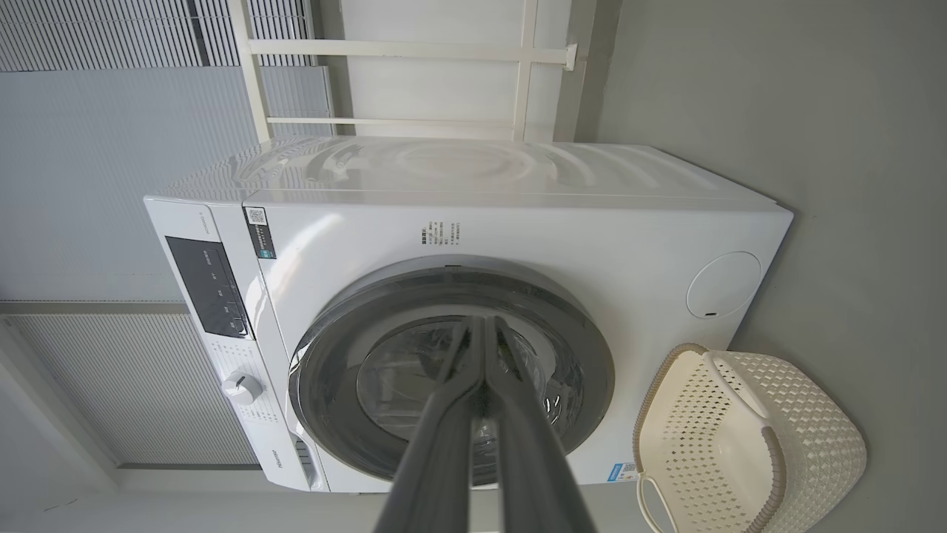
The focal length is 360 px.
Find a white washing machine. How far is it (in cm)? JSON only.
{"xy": [346, 241], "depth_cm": 41.8}
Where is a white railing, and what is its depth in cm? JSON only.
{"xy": [524, 54], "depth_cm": 100.4}
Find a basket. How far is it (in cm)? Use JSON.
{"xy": [751, 454], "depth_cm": 54.1}
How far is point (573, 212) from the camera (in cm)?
41.3
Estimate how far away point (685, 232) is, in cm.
43.4
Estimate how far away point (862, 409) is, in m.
0.37
